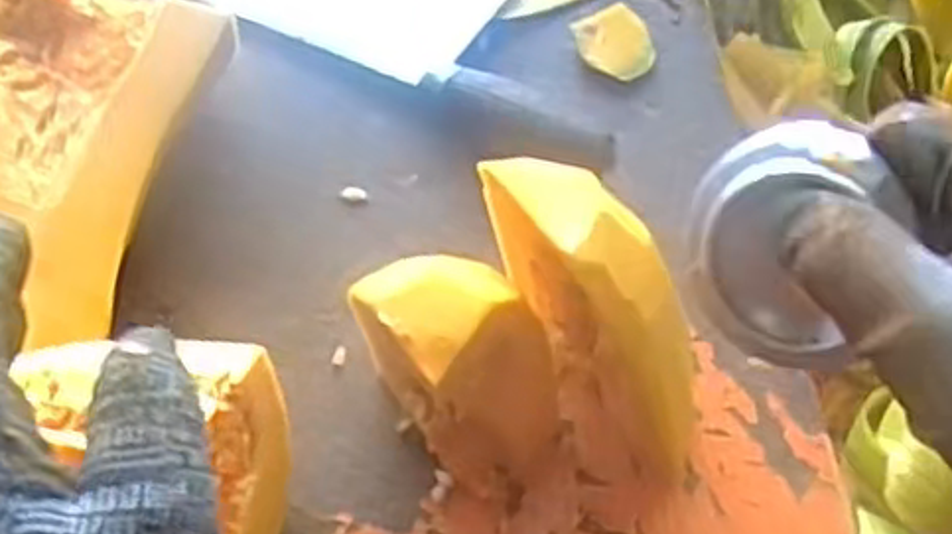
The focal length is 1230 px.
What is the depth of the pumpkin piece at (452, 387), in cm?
46.5
